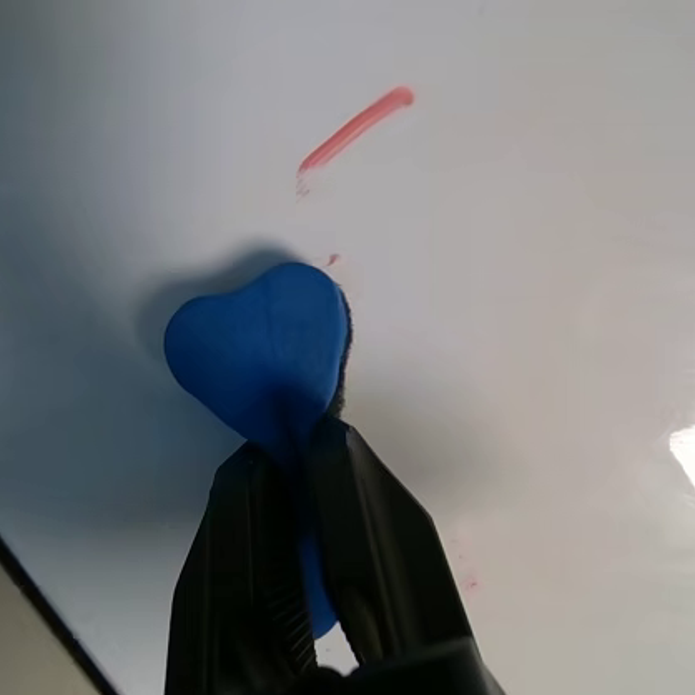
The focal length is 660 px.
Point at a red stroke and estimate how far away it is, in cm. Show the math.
Pixel: (351, 130)
Endpoints: (299, 168), (411, 89)
Apparent size = sqrt((411 - 299)^2 + (168 - 89)^2) = 137 px
True size ≈ 2.6 cm
Depth = focal length * true size / apparent size = 660 * 2.6 / 137 = 12.5 cm
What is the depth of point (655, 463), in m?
0.143
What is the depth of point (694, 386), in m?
0.137
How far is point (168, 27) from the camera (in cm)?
13.1
